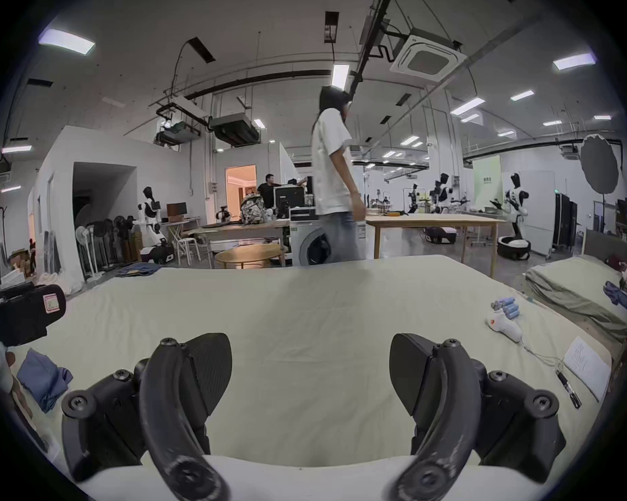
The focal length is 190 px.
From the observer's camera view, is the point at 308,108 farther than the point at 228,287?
Yes

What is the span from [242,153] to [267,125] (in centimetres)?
311.3

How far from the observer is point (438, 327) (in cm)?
41.4

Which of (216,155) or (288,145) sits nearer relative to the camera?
(216,155)

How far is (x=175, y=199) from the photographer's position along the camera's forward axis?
4.75m

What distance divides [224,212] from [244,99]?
532.3 centimetres

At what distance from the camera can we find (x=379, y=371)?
0.32 metres

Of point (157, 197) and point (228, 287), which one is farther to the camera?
point (157, 197)

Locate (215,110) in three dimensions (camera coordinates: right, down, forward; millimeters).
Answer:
(-3202, -4622, 4696)

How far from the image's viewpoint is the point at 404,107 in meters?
6.25

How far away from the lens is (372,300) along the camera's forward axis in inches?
23.62

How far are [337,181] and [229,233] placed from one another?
3.335 feet

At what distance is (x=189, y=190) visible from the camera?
518.0 centimetres

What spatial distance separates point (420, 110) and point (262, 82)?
565.5 centimetres

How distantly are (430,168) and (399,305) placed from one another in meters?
7.10

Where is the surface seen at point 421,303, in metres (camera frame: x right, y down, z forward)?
(0.342, 0.170, 0.539)

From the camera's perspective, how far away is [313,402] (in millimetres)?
263

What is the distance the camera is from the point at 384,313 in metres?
0.52

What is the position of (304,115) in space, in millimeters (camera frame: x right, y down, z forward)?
(-389, -6098, 7309)

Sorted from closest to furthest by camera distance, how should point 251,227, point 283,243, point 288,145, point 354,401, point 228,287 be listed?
point 354,401
point 228,287
point 251,227
point 283,243
point 288,145

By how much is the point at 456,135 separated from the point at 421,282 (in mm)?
7269

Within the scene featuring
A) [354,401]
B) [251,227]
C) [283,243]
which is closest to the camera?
[354,401]

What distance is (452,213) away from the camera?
3.48 metres
